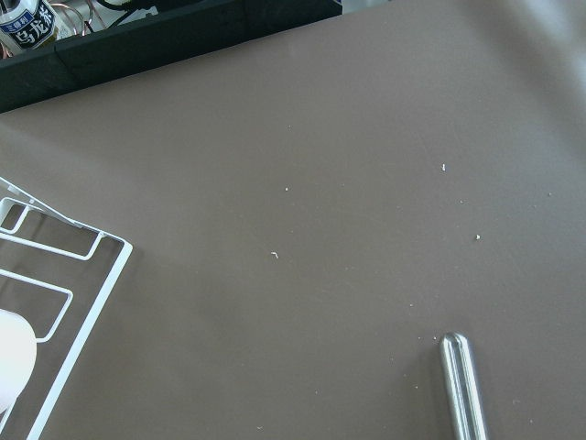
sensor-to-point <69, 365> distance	347 mm.
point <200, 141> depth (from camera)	415 mm.
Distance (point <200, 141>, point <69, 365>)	227 mm.
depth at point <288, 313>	357 mm.
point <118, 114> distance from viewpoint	430 mm.
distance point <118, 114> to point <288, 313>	264 mm.
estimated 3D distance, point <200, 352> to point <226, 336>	24 mm.
